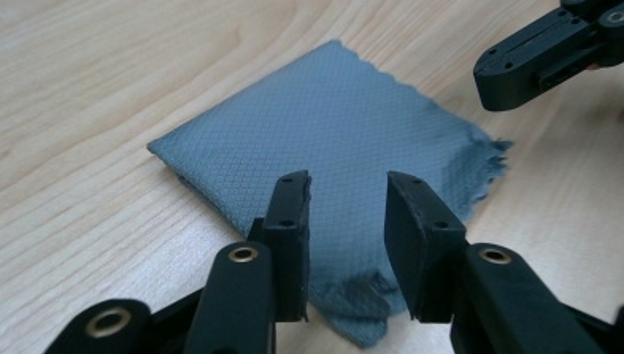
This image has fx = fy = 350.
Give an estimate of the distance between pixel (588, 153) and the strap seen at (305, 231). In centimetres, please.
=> I don't see the strap anywhere in the frame.
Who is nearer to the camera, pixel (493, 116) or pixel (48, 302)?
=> pixel (48, 302)
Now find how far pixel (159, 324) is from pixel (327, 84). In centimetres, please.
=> 15.3 centimeters
